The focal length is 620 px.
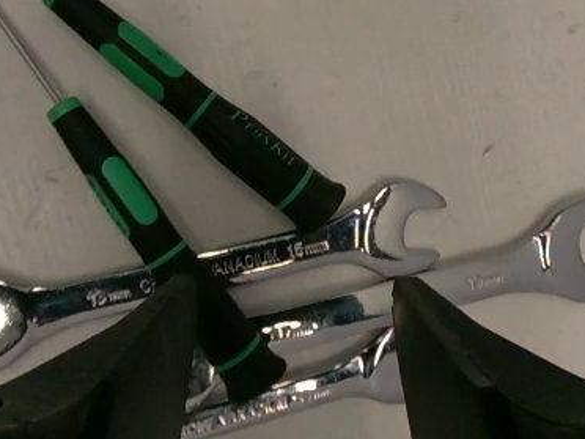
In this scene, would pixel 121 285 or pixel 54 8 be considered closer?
pixel 54 8

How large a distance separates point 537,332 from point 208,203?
0.428 ft

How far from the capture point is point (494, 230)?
21.4cm

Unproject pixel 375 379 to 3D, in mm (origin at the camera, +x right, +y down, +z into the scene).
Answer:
(28, 55, 213)

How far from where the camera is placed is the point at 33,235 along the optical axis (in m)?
0.179

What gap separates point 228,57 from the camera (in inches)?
7.11

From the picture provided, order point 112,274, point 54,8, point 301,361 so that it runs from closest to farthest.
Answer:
point 54,8 → point 112,274 → point 301,361

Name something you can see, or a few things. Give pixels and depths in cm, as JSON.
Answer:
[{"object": "black screwdriver", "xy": [129, 206], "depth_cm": 16.9}]

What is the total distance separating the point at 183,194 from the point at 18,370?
72 mm

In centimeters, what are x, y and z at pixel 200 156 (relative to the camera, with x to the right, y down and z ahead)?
(-2.7, -1.9, 18.5)

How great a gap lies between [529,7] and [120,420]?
183 millimetres

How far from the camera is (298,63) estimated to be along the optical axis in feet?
0.609

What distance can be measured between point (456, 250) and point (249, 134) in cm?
8.6

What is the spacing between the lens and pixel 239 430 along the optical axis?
207mm

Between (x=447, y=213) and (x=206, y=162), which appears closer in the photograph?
(x=206, y=162)

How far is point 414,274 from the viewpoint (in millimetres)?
208

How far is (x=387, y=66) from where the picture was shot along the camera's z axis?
193mm

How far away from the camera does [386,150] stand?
0.650 feet
